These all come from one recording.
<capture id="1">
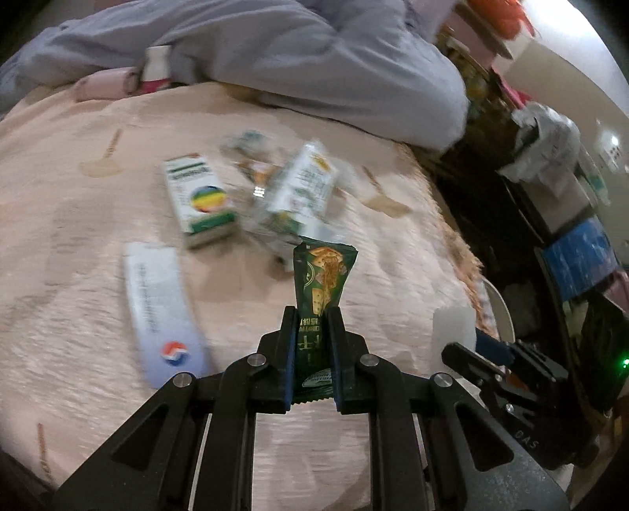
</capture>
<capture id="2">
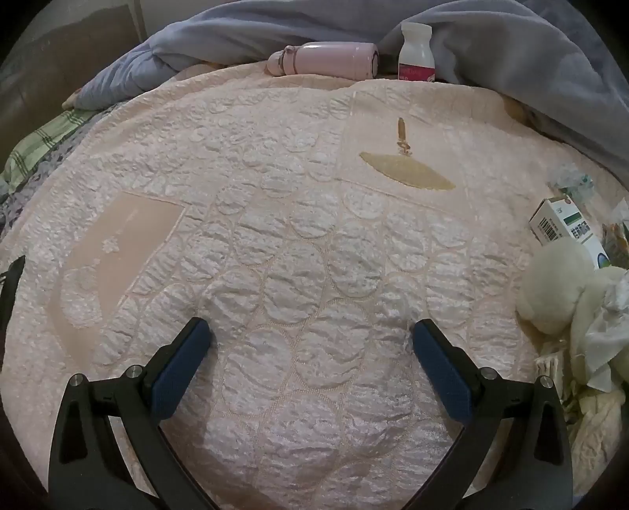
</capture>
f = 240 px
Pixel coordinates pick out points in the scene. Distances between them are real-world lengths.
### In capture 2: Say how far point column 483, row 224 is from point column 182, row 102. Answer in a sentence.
It's about 14.1 inches.

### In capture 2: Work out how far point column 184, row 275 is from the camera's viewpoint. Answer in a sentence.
The depth is 4.2 inches.

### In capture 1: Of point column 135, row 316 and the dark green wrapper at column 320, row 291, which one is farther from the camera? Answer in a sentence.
That's point column 135, row 316.

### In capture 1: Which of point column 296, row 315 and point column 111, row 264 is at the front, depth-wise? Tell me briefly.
Closer: point column 296, row 315

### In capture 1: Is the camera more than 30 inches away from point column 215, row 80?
No

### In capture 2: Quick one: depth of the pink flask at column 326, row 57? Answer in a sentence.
It's roughly 9.1 inches from the lens.

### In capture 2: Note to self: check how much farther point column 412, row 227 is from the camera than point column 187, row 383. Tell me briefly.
Close to 2.1 inches.

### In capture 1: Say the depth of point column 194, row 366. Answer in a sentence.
It's about 5.2 inches away.

